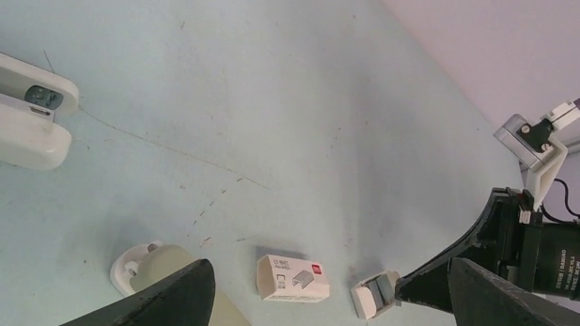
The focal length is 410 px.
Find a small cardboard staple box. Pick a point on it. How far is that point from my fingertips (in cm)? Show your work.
Where the fingertips would meet: at (330, 267), depth ≈ 14.9 cm
Small cardboard staple box: at (292, 278), depth ≈ 29.3 cm
Ahead = object depth − fingertip depth = 29.3 − 14.9 = 14.4 cm
Right of the fingertips ≈ -2.9 cm
Down from the fingertips ≈ 2.5 cm
Distance = √(ahead² + right² + down²) = √(14.4² + (-2.9)² + 2.5²) = 14.9 cm
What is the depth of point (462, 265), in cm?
13.5
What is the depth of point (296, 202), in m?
0.350
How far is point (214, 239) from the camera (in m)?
0.279
